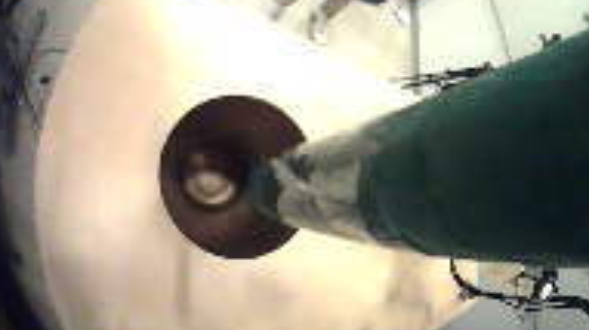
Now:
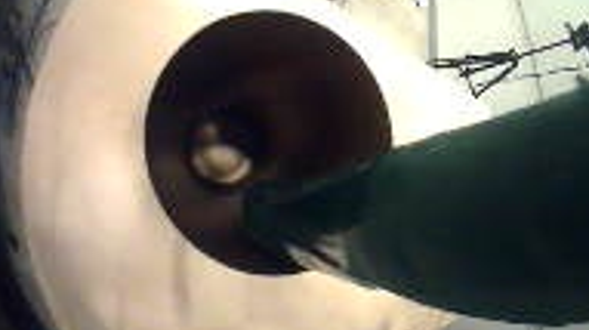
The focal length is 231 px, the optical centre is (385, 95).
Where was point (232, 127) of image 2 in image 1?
[218, 154]
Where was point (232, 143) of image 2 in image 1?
[218, 169]
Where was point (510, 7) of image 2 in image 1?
[489, 22]
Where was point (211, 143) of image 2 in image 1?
[200, 169]
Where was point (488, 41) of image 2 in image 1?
[466, 59]
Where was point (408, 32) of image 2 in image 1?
[390, 48]
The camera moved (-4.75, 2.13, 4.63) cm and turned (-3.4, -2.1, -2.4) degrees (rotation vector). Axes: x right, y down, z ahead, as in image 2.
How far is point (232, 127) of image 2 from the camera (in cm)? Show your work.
Same point in image 1: (218, 154)
Lens distortion: too large to triangulate
Depth by eye ≈ 24.2 cm
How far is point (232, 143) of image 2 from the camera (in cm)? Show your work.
Same point in image 1: (218, 169)
Lens distortion: too large to triangulate
Depth by eye ≈ 24.2 cm
